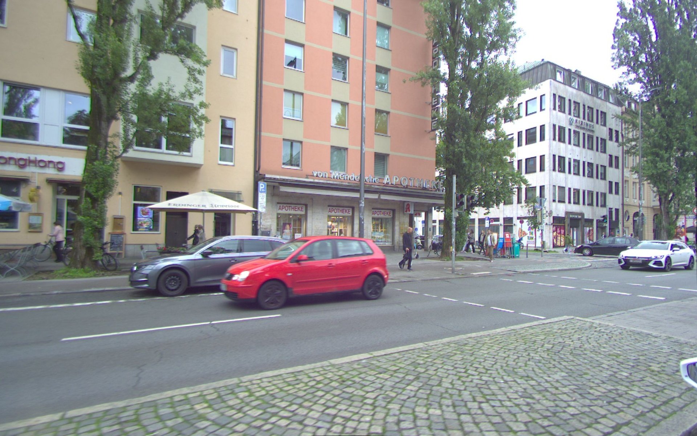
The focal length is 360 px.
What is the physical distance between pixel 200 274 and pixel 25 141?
13.0 m

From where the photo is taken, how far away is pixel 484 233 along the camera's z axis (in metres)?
20.4

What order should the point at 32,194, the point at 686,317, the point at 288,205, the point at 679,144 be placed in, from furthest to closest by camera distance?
the point at 679,144 → the point at 288,205 → the point at 32,194 → the point at 686,317

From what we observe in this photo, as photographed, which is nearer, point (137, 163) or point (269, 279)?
point (269, 279)

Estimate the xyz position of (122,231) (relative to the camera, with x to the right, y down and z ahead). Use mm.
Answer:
(-11017, 485, 17222)

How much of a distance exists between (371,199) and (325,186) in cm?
426

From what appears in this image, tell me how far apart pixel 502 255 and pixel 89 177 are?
21.2m

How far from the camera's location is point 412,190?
77.9 ft

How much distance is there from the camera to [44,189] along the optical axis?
1582 cm

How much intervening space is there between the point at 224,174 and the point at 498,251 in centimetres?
1747

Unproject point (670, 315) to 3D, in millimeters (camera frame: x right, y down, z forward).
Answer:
(5862, 1676, 6556)

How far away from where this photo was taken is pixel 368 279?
27.4 feet

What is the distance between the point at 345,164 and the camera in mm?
23242

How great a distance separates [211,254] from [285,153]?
13.5 metres

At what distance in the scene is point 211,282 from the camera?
10.3 metres

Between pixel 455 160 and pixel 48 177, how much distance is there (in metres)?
19.5

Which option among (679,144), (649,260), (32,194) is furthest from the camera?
(679,144)

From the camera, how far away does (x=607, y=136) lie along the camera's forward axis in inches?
1839

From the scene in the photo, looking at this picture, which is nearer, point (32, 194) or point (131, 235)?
point (32, 194)

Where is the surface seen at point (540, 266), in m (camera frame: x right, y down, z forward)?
(8.62, 2.00, 16.29)

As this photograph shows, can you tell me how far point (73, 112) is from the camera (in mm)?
20560

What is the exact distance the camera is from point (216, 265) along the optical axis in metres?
9.19

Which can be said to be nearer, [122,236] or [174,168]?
[122,236]
